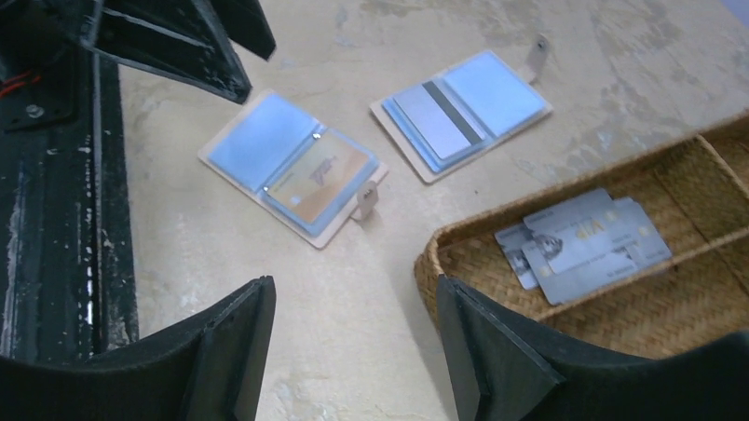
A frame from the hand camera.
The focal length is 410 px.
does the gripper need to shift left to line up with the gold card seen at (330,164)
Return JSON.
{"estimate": true}
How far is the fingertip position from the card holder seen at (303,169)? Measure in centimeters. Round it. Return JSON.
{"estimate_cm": 25}
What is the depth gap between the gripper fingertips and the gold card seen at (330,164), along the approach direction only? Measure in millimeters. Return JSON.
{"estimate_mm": 222}
